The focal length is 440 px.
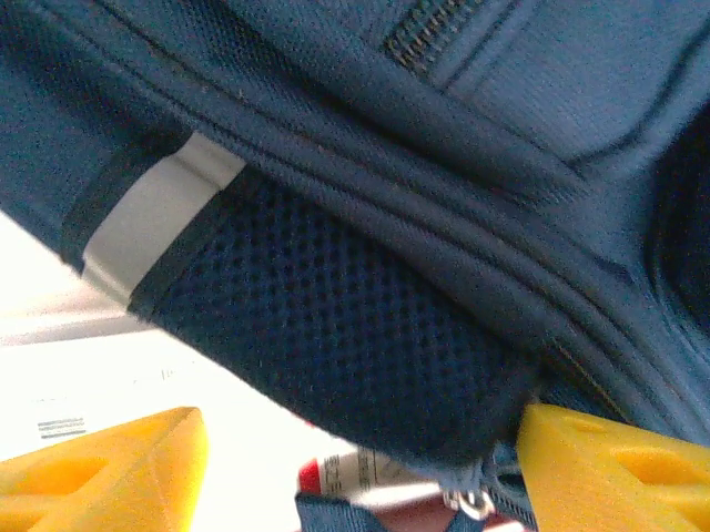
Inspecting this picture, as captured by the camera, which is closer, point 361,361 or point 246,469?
point 361,361

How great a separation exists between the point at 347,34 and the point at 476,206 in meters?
0.034

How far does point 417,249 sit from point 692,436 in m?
0.072

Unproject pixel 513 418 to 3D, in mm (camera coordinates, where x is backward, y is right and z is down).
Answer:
(-88, 32, 31)

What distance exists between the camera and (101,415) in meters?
0.115

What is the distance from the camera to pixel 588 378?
86mm

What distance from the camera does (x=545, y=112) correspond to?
2.76 inches

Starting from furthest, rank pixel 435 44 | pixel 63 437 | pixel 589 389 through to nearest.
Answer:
pixel 63 437
pixel 589 389
pixel 435 44

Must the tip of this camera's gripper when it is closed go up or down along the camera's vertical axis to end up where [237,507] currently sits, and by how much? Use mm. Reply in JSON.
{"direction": "down", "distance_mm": 37}

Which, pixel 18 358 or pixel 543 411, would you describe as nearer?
pixel 543 411

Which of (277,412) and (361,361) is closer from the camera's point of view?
(361,361)

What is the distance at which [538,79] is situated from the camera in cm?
7.0

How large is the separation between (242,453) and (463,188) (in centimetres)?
9.8

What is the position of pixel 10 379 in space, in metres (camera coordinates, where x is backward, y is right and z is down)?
(-0.111, -0.089, 0.029)

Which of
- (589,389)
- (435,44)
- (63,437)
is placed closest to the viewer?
(435,44)

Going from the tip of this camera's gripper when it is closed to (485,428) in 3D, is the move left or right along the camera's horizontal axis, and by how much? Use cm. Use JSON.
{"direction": "right", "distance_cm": 2.3}

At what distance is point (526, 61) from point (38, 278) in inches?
4.71

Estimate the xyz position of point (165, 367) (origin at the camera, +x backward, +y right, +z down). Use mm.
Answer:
(-116, -51, 27)

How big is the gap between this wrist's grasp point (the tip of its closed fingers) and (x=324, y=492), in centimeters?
5.3

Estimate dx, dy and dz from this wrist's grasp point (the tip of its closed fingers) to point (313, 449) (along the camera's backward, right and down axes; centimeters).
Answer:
(-3.5, -1.4, 2.0)

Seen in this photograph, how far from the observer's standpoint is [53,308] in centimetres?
11.0

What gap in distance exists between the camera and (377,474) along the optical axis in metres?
0.135

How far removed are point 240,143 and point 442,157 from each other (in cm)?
3.4

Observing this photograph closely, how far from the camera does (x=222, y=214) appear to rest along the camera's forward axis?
0.076 metres

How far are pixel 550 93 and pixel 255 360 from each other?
6.7 cm

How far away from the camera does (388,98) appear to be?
0.225 feet

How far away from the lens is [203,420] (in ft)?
0.307
